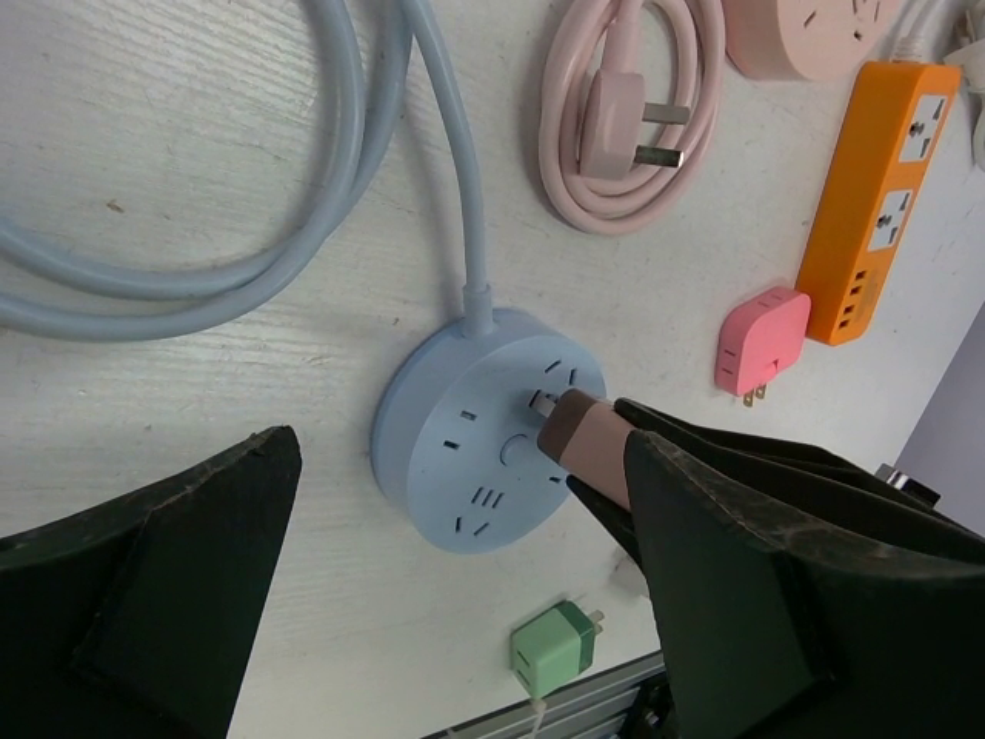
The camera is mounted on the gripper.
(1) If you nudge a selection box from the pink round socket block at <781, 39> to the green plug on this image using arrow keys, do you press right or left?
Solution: left
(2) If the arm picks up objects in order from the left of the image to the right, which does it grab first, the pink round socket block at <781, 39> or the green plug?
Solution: the green plug
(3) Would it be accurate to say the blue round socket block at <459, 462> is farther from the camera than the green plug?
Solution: no
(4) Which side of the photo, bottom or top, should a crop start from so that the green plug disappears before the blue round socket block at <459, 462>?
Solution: bottom
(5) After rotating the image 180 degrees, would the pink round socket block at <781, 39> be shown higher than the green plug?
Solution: no
